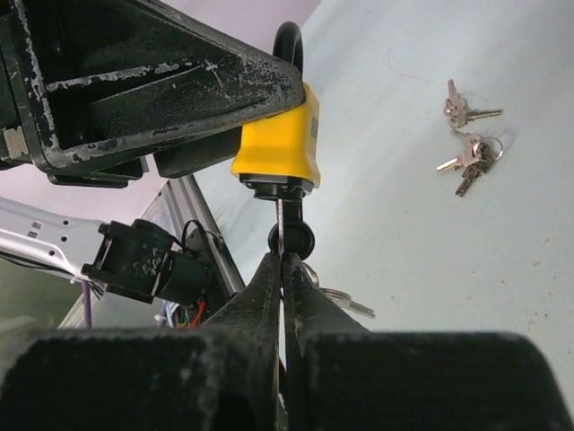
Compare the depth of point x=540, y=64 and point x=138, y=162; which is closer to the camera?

point x=138, y=162

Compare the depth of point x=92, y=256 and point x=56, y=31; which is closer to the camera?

point x=56, y=31

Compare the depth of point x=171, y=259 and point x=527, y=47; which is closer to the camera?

point x=527, y=47

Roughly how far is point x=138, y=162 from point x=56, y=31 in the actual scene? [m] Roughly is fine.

around 0.06 metres

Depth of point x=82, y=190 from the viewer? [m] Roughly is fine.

around 0.71 metres

